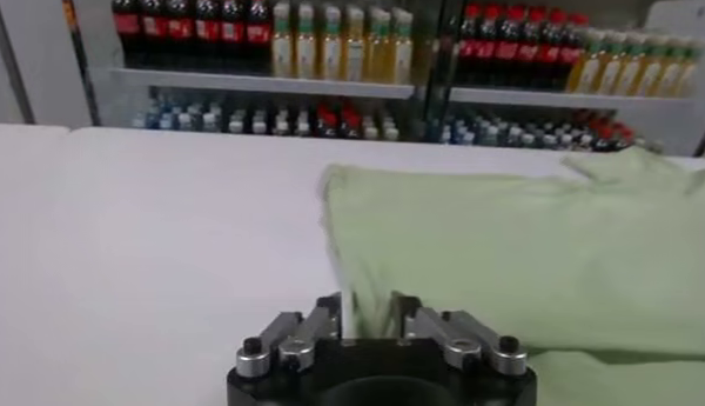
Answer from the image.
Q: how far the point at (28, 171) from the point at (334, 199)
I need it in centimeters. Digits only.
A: 31.0
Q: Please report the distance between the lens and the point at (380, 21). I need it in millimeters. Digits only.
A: 1151
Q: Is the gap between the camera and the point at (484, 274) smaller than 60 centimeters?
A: Yes
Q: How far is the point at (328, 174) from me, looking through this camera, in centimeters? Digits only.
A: 43.6
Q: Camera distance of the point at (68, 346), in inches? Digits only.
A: 8.6
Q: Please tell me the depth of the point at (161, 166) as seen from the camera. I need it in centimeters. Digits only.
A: 42.0
